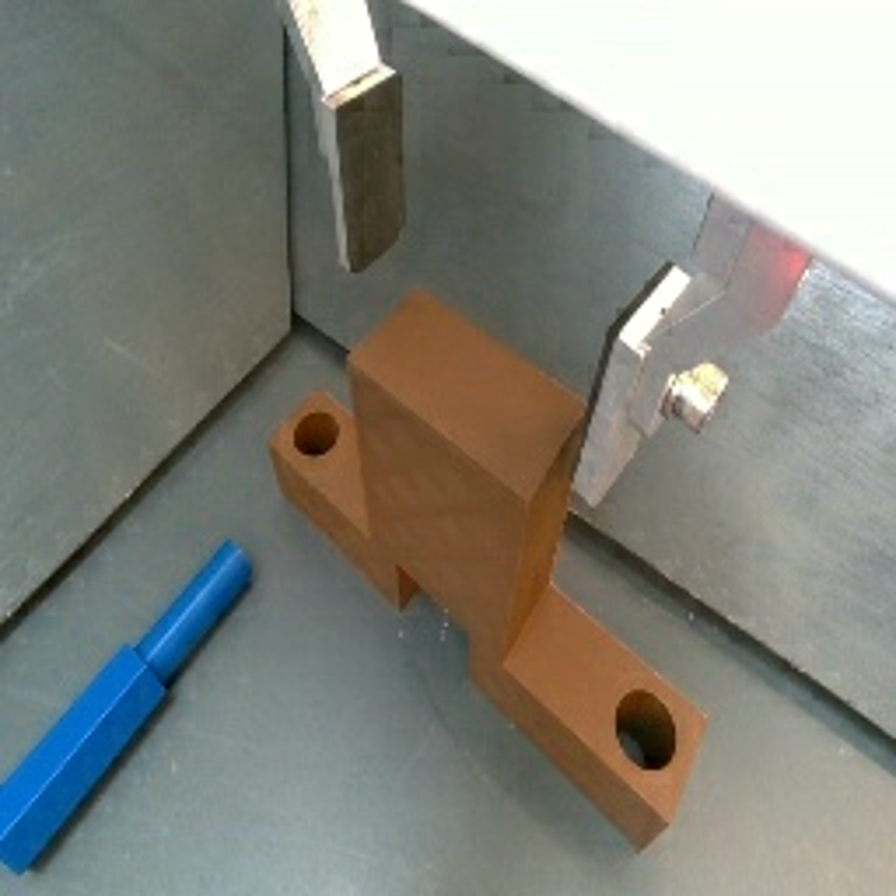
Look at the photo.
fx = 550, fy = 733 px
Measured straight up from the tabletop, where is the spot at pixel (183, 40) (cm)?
Relative to the tabletop, the height of the spot at pixel (183, 40) is 9.7 cm.
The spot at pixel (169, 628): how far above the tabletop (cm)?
Relative to the tabletop, the height of the spot at pixel (169, 628) is 1.7 cm.
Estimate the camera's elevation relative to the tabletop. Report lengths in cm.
The camera is 20.6 cm above the tabletop.
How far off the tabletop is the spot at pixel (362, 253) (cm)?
Relative to the tabletop, the height of the spot at pixel (362, 253) is 10.7 cm.
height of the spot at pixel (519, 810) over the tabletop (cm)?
Relative to the tabletop, the height of the spot at pixel (519, 810) is 0.0 cm.
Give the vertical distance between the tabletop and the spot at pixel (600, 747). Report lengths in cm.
Relative to the tabletop, the height of the spot at pixel (600, 747) is 3.0 cm.
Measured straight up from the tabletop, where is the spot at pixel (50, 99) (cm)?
Relative to the tabletop, the height of the spot at pixel (50, 99) is 9.9 cm.
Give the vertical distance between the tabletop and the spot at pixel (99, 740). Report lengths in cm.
The spot at pixel (99, 740) is 1.7 cm above the tabletop.
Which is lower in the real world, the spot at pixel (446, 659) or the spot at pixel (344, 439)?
Of the spot at pixel (446, 659) and the spot at pixel (344, 439), the spot at pixel (446, 659) is lower.
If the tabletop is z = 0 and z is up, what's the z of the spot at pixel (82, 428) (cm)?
Relative to the tabletop, the height of the spot at pixel (82, 428) is 2.9 cm.
